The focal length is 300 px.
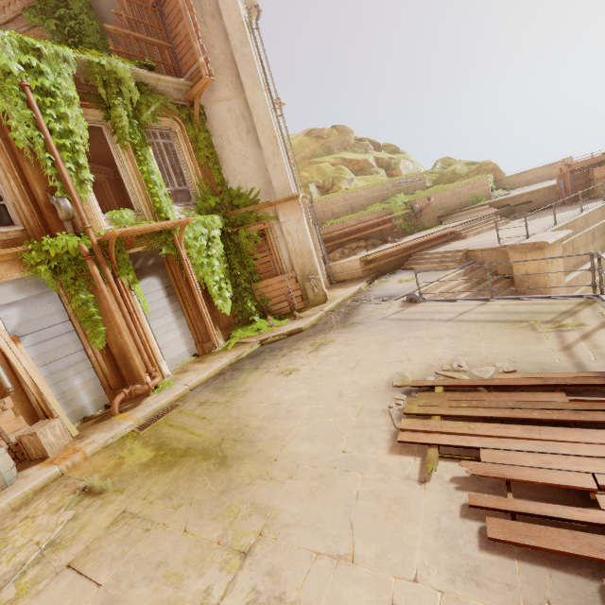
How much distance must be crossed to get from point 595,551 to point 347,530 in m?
2.12

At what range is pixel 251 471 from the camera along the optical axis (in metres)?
4.62

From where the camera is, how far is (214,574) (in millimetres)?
3273

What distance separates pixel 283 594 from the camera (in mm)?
2898

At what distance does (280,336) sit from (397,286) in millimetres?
5520

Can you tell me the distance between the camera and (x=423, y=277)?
504 inches

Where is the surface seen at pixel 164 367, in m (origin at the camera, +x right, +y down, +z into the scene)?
(-4.33, 2.04, 9.53)

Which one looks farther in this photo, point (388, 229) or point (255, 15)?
point (388, 229)

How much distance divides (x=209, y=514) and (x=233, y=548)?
72 cm

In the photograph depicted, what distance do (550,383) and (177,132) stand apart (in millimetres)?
12444

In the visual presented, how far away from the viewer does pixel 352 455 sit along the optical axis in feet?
14.2

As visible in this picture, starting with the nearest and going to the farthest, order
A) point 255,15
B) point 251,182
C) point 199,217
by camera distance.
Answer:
point 199,217, point 251,182, point 255,15

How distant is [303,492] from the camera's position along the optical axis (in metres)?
3.95

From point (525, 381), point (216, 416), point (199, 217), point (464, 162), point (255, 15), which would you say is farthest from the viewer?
point (464, 162)

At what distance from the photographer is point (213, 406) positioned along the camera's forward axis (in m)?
7.01

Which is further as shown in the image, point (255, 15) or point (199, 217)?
point (255, 15)

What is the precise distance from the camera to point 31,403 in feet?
23.1

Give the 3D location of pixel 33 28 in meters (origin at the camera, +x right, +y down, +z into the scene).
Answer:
(-8.90, -9.06, 10.02)

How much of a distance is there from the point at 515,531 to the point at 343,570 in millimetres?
1639

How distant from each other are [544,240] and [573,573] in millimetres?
10416

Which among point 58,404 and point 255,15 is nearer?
point 58,404

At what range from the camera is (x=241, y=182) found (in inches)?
461

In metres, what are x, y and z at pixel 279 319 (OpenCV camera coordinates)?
(-0.93, 0.67, 12.17)
